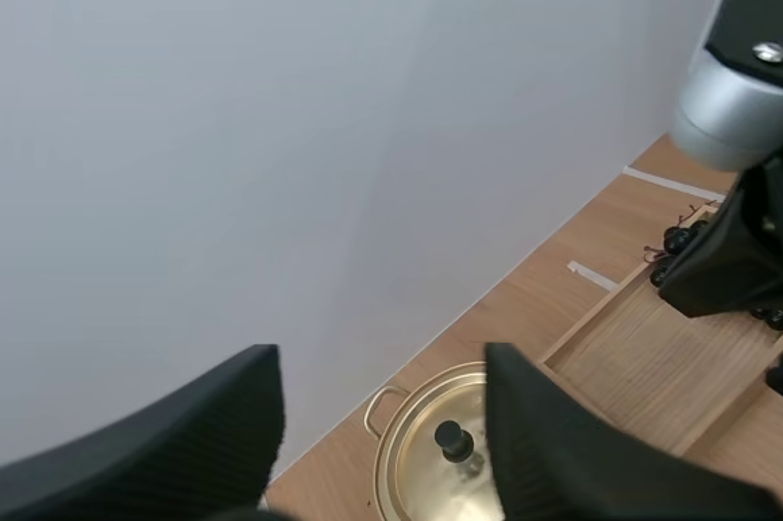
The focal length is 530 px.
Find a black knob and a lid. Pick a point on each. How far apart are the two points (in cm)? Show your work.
Black knob: at (456, 443), depth ≈ 40.8 cm
Lid: at (438, 504), depth ≈ 41.2 cm
Difference across the image ≈ 5.2 cm
Depth difference = 41.2 − 40.8 = 0.4 cm
Total distance = √(difference across the image² + depth difference²) = √(5.2² + 0.4²) = 5.2 cm
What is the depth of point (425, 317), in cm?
62.4
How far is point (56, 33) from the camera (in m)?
0.354
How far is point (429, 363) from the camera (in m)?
0.614
